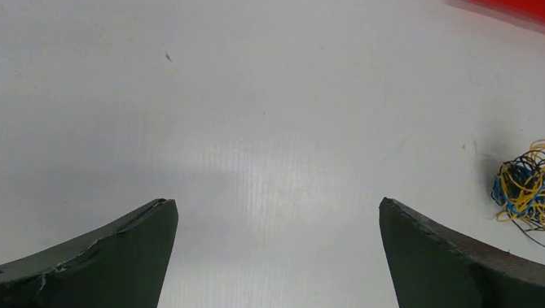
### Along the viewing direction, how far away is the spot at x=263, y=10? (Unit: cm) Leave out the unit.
31.2

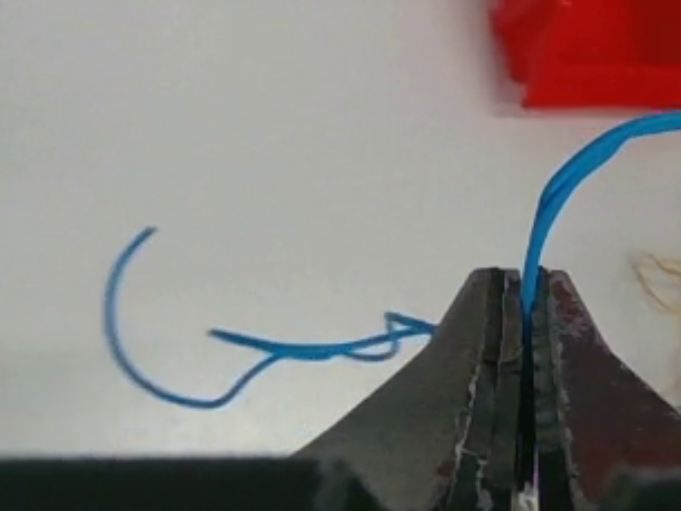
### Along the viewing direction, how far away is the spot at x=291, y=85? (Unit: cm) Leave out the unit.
50.9

